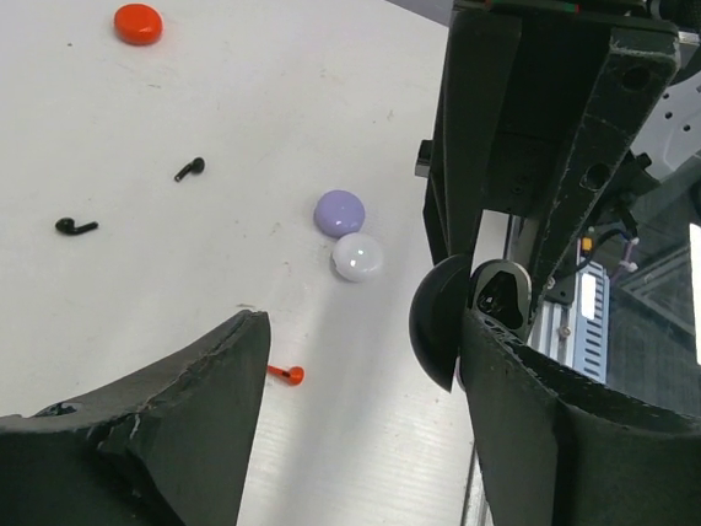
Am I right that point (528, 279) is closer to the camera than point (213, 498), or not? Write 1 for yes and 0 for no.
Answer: 0
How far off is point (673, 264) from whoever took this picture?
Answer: ~0.580 meters.
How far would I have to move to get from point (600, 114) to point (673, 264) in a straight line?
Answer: ~0.534 meters.
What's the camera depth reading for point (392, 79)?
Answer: ~0.599 meters.
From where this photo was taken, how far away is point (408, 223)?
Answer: ~0.511 meters.
